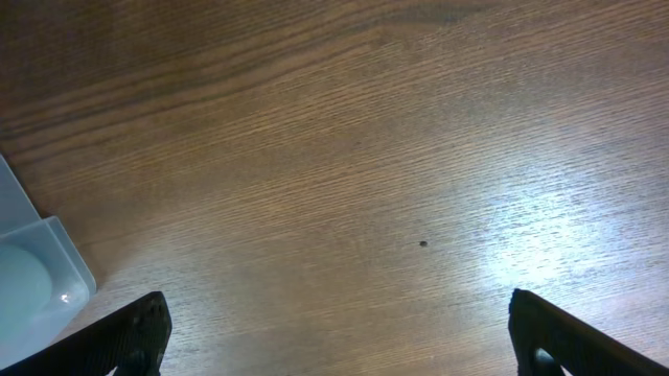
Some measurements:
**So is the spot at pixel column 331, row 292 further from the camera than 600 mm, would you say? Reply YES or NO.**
NO

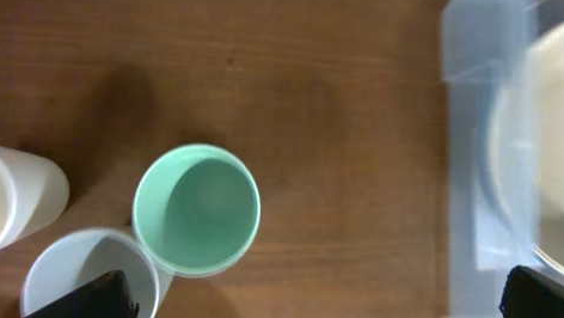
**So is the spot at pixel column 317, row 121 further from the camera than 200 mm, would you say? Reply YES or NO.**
YES

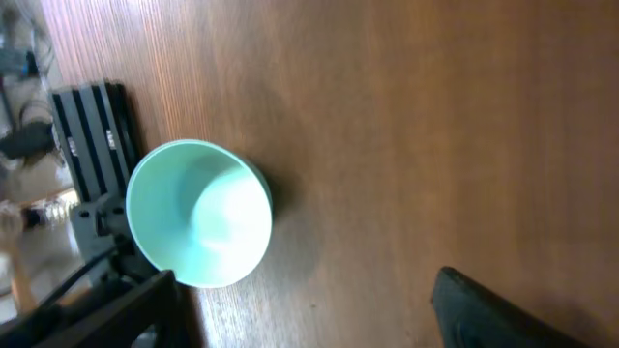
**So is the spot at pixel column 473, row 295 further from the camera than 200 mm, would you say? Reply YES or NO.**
NO

